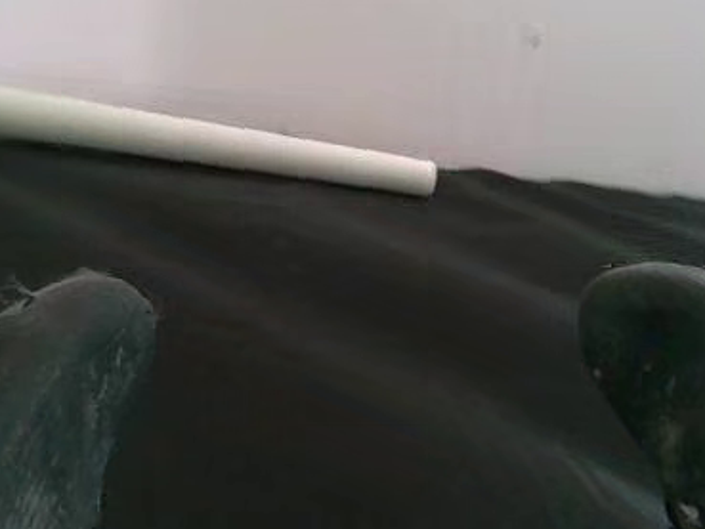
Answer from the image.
the spot at (417,142) distance to camera (meters): 0.665
the spot at (77,432) distance from lens (meters): 0.075
3D dist the spot at (417,142) to the spot at (635,239) (meters): 0.194
Distance (the spot at (79,497), the spot at (148,203)) (meters): 0.404
the spot at (635,239) depth estimate (meters): 0.585
the spot at (79,497) depth from viewpoint (meters): 0.075
